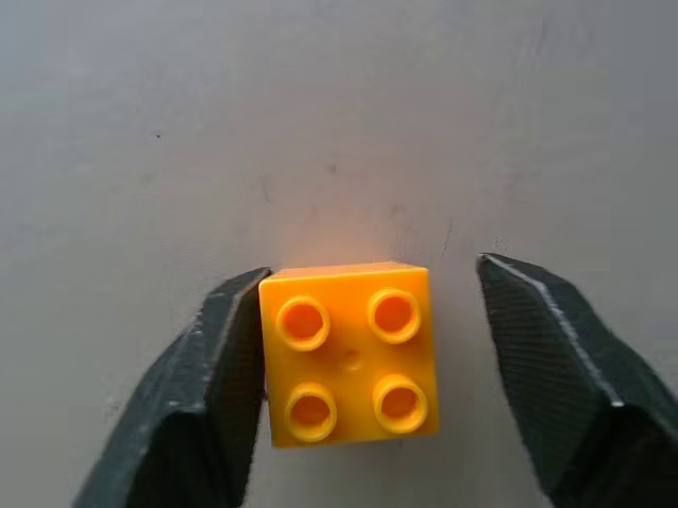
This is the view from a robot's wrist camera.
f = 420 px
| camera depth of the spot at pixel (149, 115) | 11.3 centimetres |
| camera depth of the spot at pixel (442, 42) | 11.6 centimetres |
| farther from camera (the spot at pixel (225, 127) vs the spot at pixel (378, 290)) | the spot at pixel (225, 127) |
